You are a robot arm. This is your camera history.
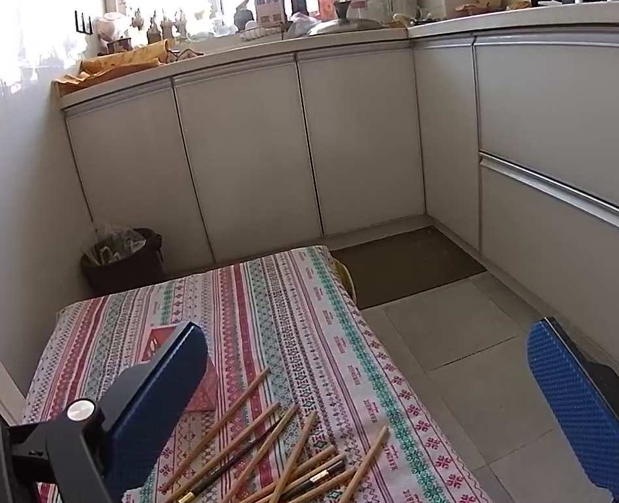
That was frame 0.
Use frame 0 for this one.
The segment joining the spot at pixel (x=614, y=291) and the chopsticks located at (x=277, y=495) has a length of 69cm.
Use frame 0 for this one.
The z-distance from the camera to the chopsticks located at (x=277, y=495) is 36cm.
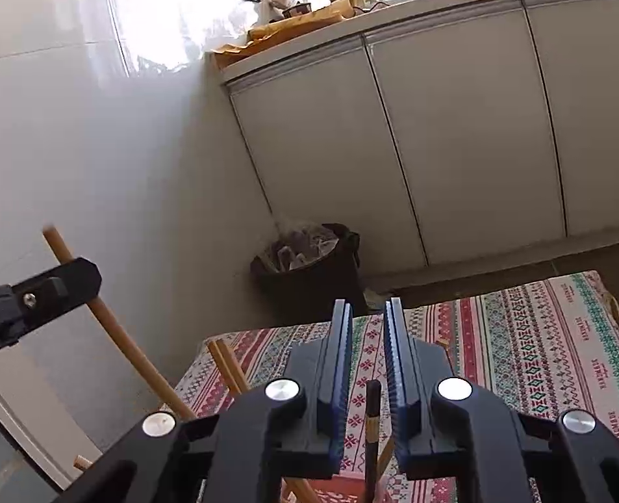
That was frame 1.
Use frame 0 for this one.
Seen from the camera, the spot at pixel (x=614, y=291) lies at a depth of 61cm.
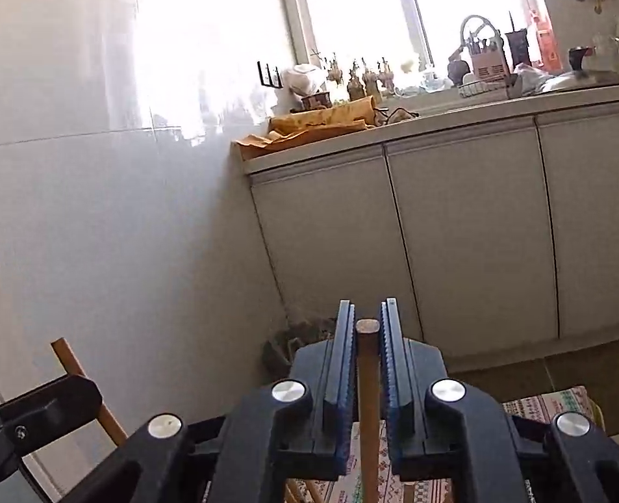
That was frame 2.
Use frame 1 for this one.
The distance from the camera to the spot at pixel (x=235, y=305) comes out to 93cm.
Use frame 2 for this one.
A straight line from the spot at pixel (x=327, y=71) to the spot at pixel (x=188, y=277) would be 110cm long.
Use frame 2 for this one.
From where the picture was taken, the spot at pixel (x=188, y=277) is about 83cm away.
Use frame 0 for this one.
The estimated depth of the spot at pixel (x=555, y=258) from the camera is 79cm.
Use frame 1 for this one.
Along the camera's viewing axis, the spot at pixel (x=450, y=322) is 49cm out.
